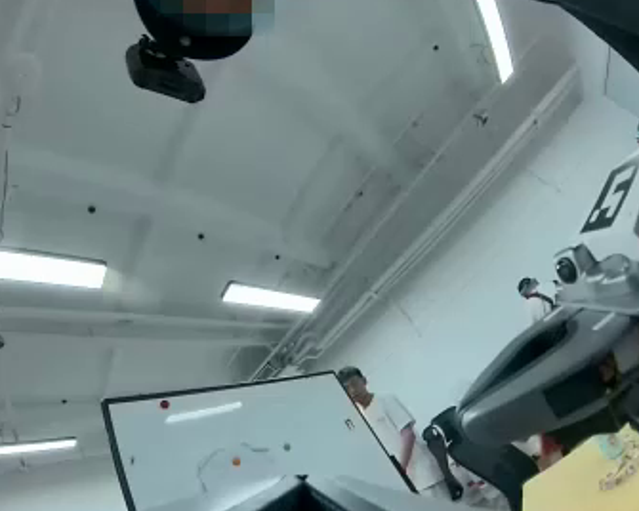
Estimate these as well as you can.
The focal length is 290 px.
Find the distance between the whiteboard at 250,435 and the camera.
(a) 47 centimetres (b) 90 centimetres
Answer:
(b) 90 centimetres
Please report the distance between the lens and point 411,306.
(a) 394 centimetres (b) 708 centimetres
Answer:
(a) 394 centimetres
Which is nearer to the camera, would you say: point 119,117 or point 411,224?
(a) point 119,117 (b) point 411,224
Answer:
(a) point 119,117
Need the farther of point 189,225 and point 538,187 from the camera.
(a) point 538,187 (b) point 189,225
Answer:
(a) point 538,187
Work out how far point 401,178 is from the camera's viewpoint.
(a) 411 centimetres (b) 717 centimetres
Answer:
(a) 411 centimetres
Find the depth of point 489,191.
(a) 380 centimetres (b) 727 centimetres
Answer:
(a) 380 centimetres
How far is point 538,187 to the whiteboard at 250,435?
(a) 602 centimetres (b) 844 centimetres (c) 430 centimetres (d) 1184 centimetres
Answer:
(c) 430 centimetres
Estimate the true distance between point 411,306 and point 411,224.
(a) 116 centimetres (b) 382 centimetres (c) 64 centimetres (d) 210 centimetres
Answer:
(a) 116 centimetres
